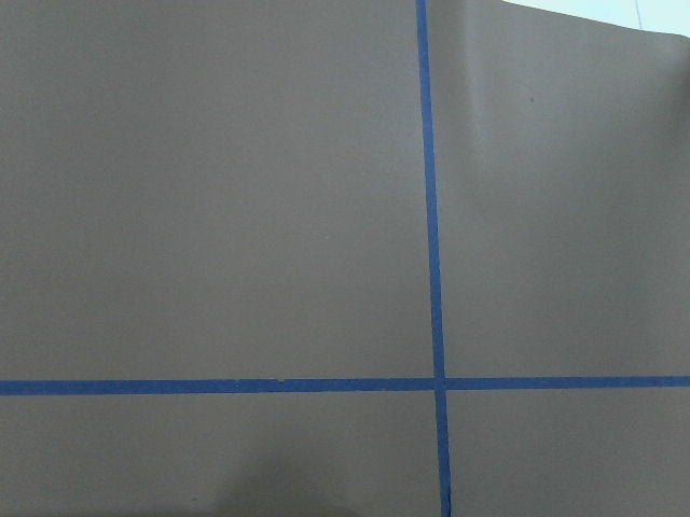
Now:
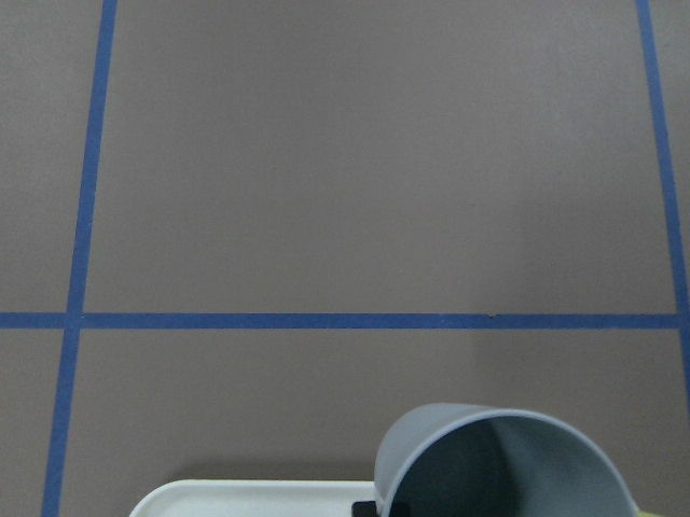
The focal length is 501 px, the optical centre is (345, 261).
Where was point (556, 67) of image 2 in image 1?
[354, 166]
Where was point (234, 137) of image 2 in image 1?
[52, 213]
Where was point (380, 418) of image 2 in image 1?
[172, 475]
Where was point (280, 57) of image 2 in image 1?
[104, 140]
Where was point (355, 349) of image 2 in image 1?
[154, 413]
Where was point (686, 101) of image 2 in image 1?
[456, 201]
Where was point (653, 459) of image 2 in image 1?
[406, 500]
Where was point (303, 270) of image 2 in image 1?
[110, 340]
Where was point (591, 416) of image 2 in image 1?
[358, 465]
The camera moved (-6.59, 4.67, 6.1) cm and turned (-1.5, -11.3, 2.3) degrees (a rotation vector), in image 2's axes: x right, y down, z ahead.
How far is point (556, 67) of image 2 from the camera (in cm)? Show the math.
In image 1: (354, 166)
Lens distortion: small
Without the rotation = (354, 166) rotated by (1.5, 11.3, -2.3) degrees = (451, 148)
Disparity in x = 451 - 556 = -105 px
Pixels from centre = 451 - 345 = 106 px
Depth = (focal length * move right - pixels from centre * move ahead) / disparity = (501 * (-6.59) - 106 * 6.1) / (-105) = (-3301.59 - 646.6) / (-105) = -3948.19 / (-105) = 37.6 cm
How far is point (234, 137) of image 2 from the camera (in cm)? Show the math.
In image 1: (52, 213)
Lens distortion: small
Without the rotation = (52, 213) rotated by (1.5, 11.3, -2.3) degrees = (170, 213)
Disparity in y = 213 - 137 = 76 px
Pixels from centre = 213 - 261 = -48 px
Depth = (focal length * move down - pixels from centre * move ahead) / disparity = (501 * 4.67 - (-48) * 6.1) / 76 = (2339.67 - (-292.8)) / 76 = 2632.47 / 76 = 34.6 cm
